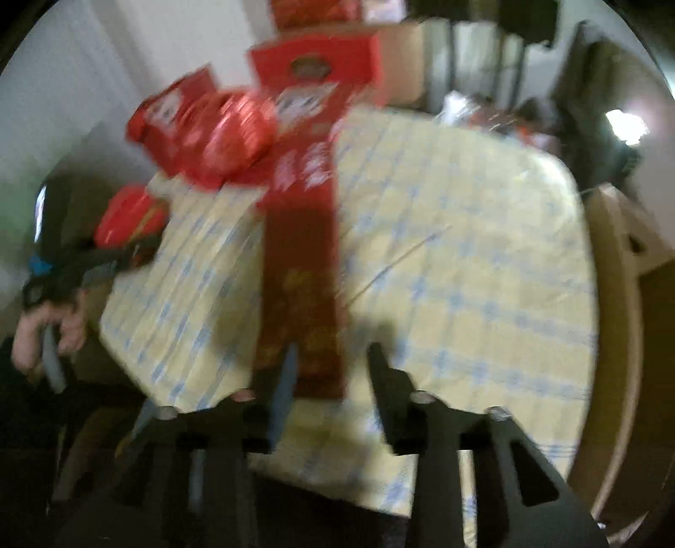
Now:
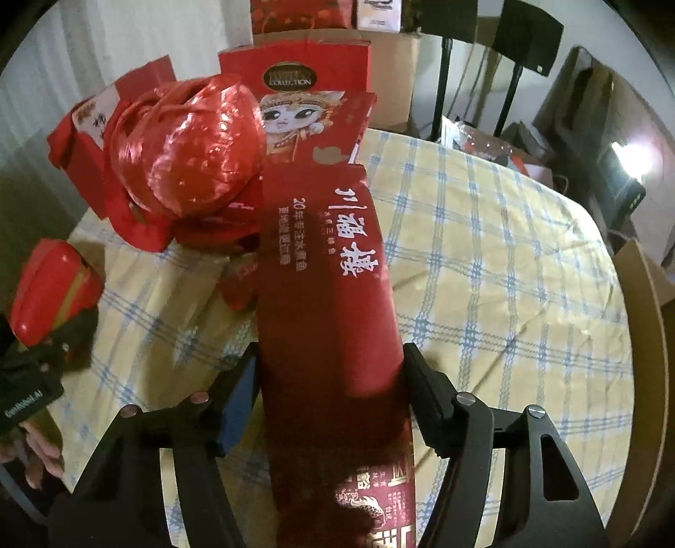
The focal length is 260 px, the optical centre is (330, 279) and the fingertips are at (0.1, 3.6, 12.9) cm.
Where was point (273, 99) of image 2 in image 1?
[292, 89]
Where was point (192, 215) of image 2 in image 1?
[229, 175]
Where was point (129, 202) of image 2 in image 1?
[191, 167]
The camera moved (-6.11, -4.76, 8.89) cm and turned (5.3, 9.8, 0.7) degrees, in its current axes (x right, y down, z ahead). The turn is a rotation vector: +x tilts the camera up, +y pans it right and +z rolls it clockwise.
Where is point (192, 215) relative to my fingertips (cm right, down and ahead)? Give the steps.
Match in image 1: (229, 175)
Lens distortion: too large to triangulate
Estimated depth: about 14.7 cm
Right of the camera: about -8.9 cm
Down from the camera: about -4.2 cm
Offset = (right, down, depth) - fingertips = (-8.9, -4.2, 14.7) - (0.1, 3.6, 12.9) = (-9.0, -7.8, 1.8) cm
Between the fingers? no
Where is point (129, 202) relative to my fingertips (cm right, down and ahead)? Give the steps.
Match in image 1: (191, 167)
Lens distortion: too large to triangulate
Estimated depth: about 13.5 cm
Right of the camera: about -14.0 cm
Down from the camera: about -5.3 cm
Offset = (right, down, depth) - fingertips = (-14.0, -5.3, 13.5) - (0.1, 3.6, 12.9) = (-14.1, -8.9, 0.6) cm
Between the fingers? no
